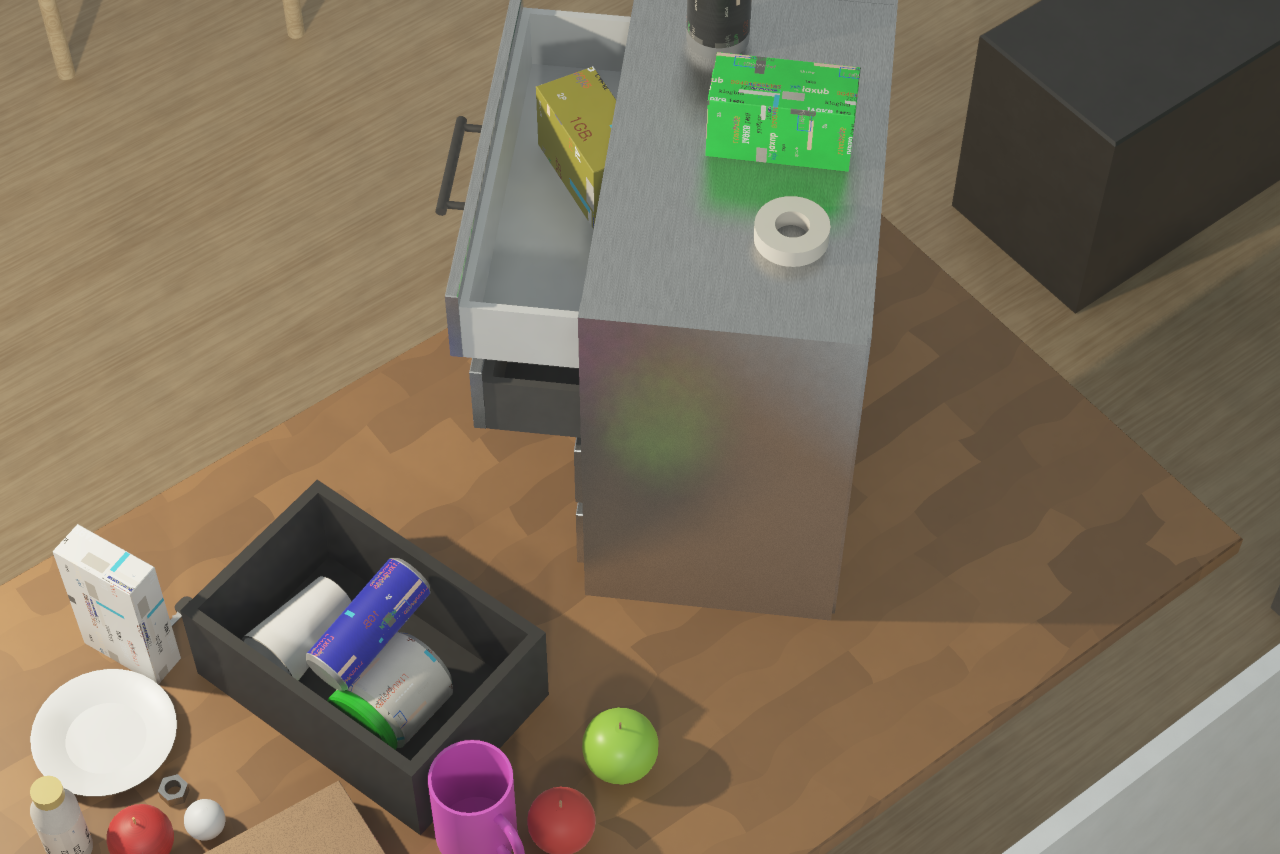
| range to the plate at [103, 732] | 238 cm. |
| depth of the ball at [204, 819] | 228 cm. |
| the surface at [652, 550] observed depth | 240 cm. |
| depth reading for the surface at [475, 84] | 387 cm. |
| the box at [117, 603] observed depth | 231 cm. |
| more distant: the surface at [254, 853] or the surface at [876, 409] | The surface at [876, 409]. |
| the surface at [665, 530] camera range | 237 cm. |
